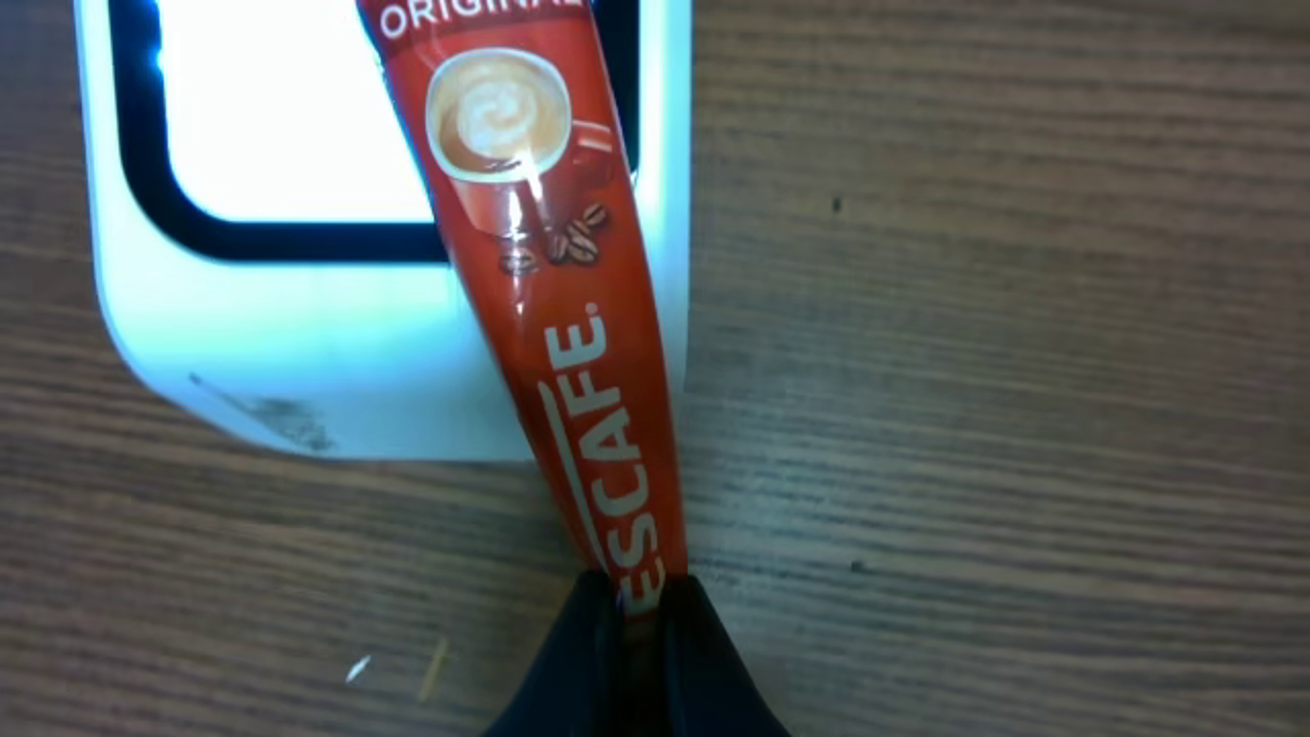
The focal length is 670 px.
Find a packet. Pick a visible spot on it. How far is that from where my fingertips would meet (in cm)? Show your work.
Where the fingertips would meet: at (647, 609), depth ≈ 9.5 cm
Packet: at (494, 62), depth ≈ 6.9 cm
Ahead = object depth - fingertip depth = 6.9 - 9.5 = -2.6 cm
Right of the fingertips ≈ -1.6 cm
Down from the fingertips ≈ -6.7 cm
Straight-line distance = √(ahead² + right² + down²) = √((-2.6)² + (-1.6)² + (-6.7)²) = 7.4 cm
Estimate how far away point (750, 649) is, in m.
0.144
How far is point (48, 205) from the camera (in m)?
0.165
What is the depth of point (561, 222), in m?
0.073
